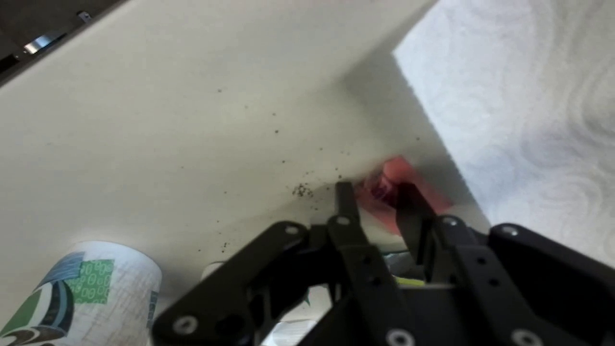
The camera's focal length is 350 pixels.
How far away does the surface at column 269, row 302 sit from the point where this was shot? 115 mm
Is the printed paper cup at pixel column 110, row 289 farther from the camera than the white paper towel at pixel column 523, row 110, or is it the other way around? The printed paper cup
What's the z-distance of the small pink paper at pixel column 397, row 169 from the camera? 161 mm
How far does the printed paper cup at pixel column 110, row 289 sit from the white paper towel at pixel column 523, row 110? 215 mm
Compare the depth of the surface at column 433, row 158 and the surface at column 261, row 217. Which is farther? The surface at column 261, row 217
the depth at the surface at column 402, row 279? 204 mm
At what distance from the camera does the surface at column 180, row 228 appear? 197 mm
